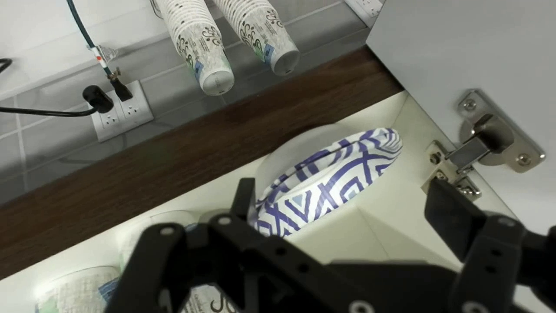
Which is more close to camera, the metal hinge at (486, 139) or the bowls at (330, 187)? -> The metal hinge is closer to the camera.
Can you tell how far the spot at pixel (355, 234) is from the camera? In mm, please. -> 508 mm.
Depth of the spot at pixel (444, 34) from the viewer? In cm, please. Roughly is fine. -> Estimated at 21 cm.
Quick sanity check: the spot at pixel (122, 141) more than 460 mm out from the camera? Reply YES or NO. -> YES.
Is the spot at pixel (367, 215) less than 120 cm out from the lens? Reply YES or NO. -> YES.
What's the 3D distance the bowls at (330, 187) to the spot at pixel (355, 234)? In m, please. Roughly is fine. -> roughly 0.22 m
